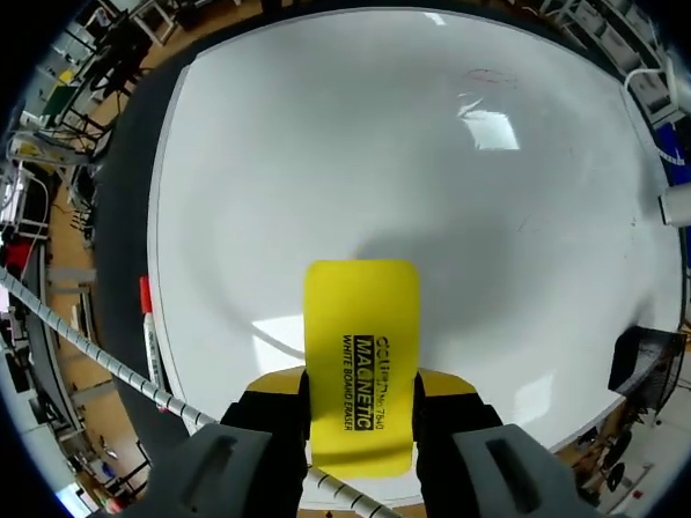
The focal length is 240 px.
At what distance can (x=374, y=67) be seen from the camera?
7.08 inches

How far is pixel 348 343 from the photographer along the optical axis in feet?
0.326

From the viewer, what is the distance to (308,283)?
0.105 m

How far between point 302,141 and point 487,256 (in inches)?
6.65

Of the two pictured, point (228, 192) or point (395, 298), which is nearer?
point (395, 298)

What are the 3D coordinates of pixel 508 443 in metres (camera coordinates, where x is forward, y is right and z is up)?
(0.043, 0.047, -0.054)

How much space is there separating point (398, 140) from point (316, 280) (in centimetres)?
13.3

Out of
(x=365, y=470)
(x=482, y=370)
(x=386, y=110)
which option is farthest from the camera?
(x=386, y=110)

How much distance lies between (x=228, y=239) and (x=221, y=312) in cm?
5.8

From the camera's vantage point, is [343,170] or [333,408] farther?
[343,170]

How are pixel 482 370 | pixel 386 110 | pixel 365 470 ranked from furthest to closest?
pixel 386 110
pixel 482 370
pixel 365 470

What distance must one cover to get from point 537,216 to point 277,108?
0.246 meters

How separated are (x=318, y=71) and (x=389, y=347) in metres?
0.242

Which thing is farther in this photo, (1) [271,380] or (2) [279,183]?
(2) [279,183]

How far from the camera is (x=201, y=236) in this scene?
0.182 metres

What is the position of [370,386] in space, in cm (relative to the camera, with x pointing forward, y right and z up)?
(9.5, 1.0, -5.5)

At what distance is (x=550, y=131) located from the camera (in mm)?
158

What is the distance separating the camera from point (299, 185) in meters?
0.176

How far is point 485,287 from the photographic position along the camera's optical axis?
15.7 centimetres

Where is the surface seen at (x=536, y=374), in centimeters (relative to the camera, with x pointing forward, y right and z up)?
(14.5, 16.4, -10.0)

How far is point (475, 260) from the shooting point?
159 millimetres

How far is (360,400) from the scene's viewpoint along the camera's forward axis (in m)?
0.094

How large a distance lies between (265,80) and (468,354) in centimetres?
30.9
